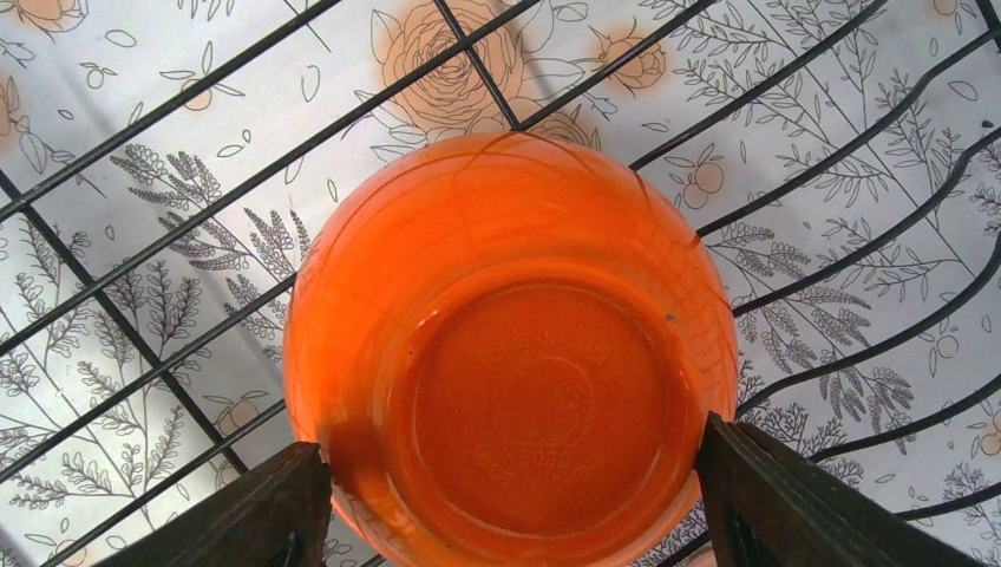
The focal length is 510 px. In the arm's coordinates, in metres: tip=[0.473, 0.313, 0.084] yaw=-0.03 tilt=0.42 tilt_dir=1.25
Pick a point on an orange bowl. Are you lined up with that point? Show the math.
Orange bowl: at (512, 341)
Spot straight below the gripper: (513, 468)
Gap right in the picture: about -0.001 m
Gap up in the picture: about 0.025 m
Picture right, in the arm's axes = (cos(yaw), sin(yaw)) = (cos(-0.03), sin(-0.03)) = (1.000, -0.030)
Picture up, in the arm's axes = (-sin(yaw), cos(yaw)) = (0.030, 1.000)
Move = gap right * picture right + gap up * picture up = -0.001 * (1.000, -0.030) + 0.025 * (0.030, 1.000) = (0.000, 0.025) m
Goal = tip + move = (0.473, 0.313) + (0.000, 0.025) = (0.473, 0.338) m
Distance to move = sqrt(0.000^2 + 0.025^2) = 0.025 m
Lined up (within 0.02 m)? 0.025 >= 0.02, so no
